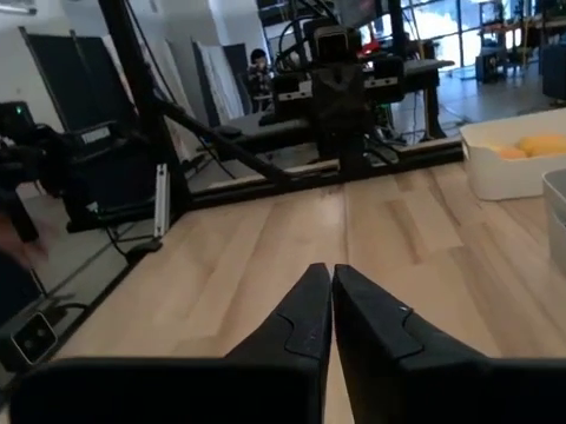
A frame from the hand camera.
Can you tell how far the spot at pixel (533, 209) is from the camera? Maybe 0.471 meters.
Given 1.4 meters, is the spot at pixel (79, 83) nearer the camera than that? no
